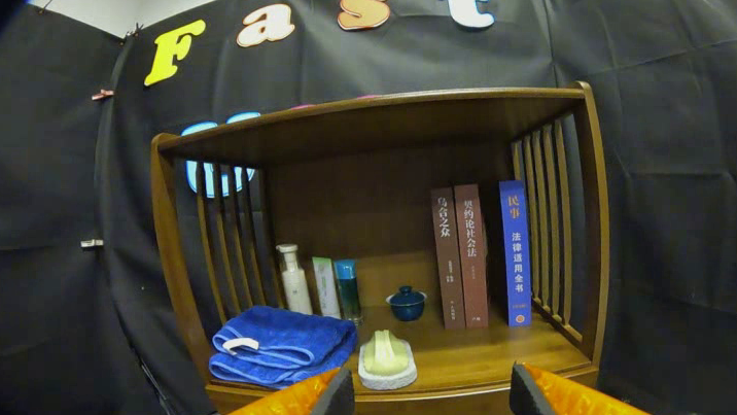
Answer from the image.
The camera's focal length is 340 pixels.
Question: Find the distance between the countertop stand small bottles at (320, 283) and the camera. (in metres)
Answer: 0.61 m.

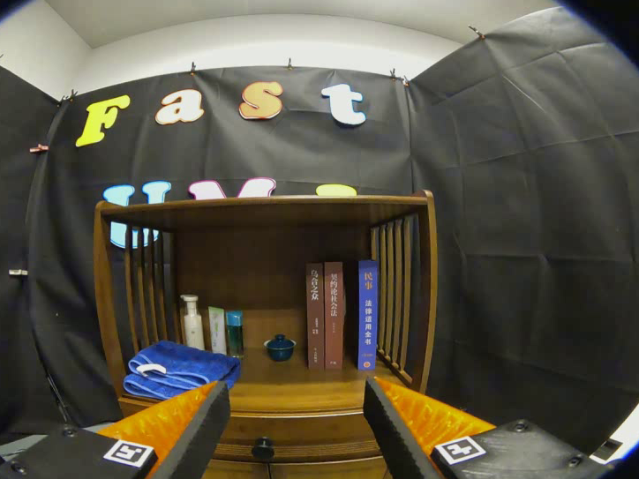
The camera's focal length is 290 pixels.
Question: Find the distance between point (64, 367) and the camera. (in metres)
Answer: 0.82 m.

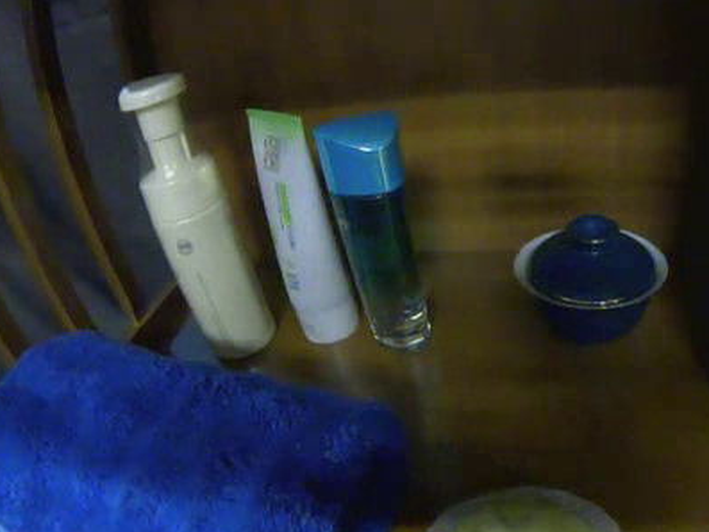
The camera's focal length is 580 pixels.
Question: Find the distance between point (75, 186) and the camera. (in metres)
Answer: 0.31 m.

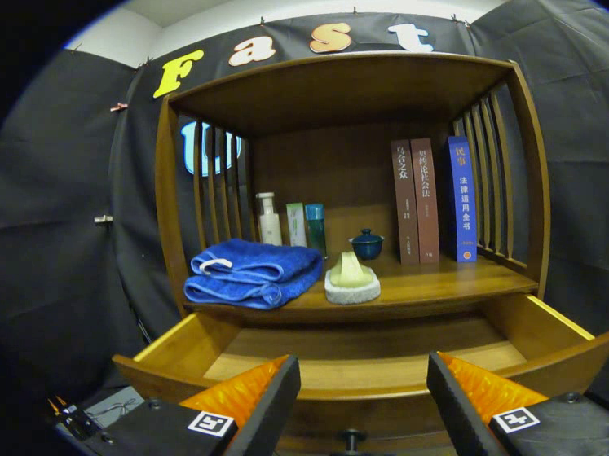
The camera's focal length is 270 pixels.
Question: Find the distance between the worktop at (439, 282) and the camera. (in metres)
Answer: 0.34 m.

